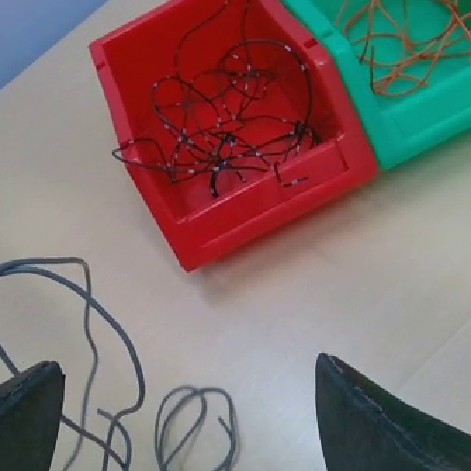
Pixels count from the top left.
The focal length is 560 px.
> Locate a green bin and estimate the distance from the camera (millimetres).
464,103, 287 mm
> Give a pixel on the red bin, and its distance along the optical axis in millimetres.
277,211, 301 mm
